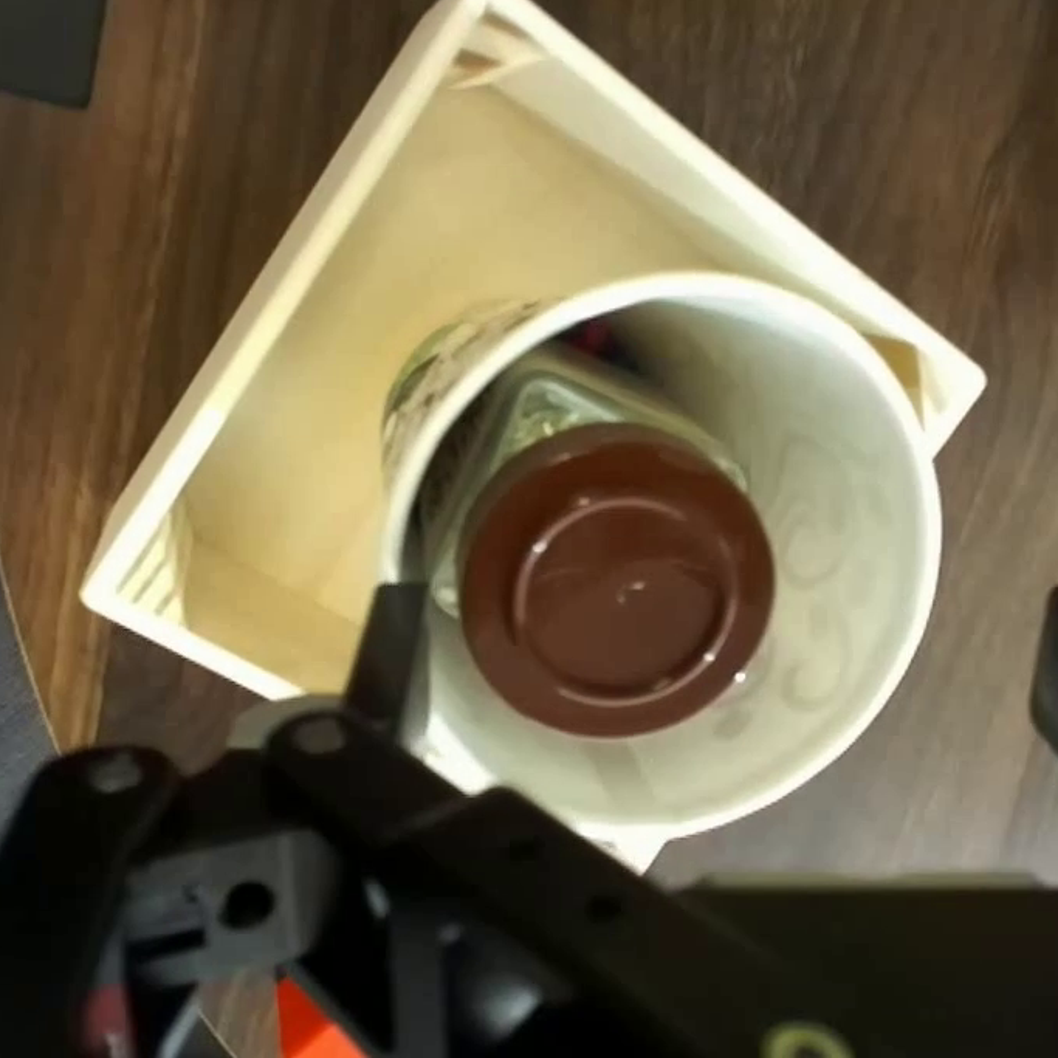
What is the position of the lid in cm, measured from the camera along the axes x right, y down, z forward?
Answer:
(1.3, 0.8, 15.5)
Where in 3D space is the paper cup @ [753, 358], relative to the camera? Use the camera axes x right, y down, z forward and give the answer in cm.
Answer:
(4.2, -2.6, 20.1)
